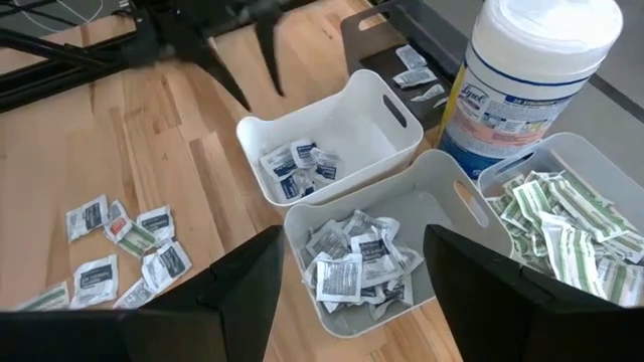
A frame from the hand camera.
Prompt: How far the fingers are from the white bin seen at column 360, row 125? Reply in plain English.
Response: Close to 38.3 centimetres.

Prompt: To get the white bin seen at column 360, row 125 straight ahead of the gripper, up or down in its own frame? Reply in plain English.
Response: To aim directly at the white bin seen at column 360, row 125, the end effector must shift, in its own frame, down.

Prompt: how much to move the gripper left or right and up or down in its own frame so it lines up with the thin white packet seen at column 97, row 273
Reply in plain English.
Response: To line the gripper up with the thin white packet seen at column 97, row 273 in its own frame, it should move 29.3 centimetres left and 18.8 centimetres down.

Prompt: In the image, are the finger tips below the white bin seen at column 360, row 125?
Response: Yes.

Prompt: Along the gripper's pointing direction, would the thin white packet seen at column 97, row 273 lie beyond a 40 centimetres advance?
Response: No

